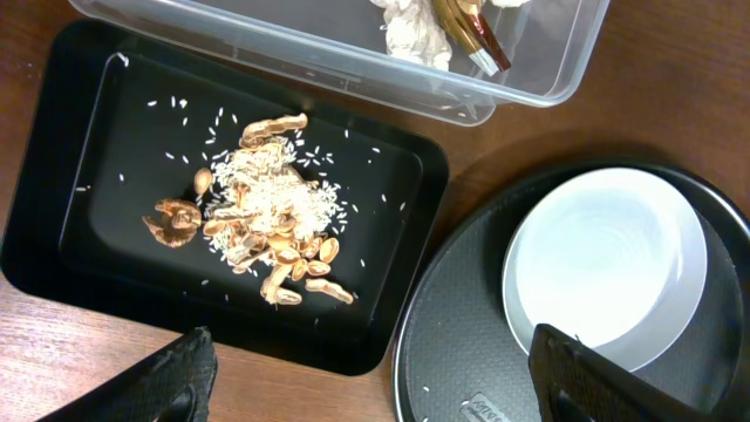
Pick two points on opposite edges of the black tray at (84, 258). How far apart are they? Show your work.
Real size ≈ 27.4 cm
Opposite edges: (29, 145), (411, 278)
Size in pixels = √((411 - 29)² + (278 - 145)²) = 404 px
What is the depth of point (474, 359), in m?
0.340
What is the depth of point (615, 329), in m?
0.351
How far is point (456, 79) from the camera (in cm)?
20.6
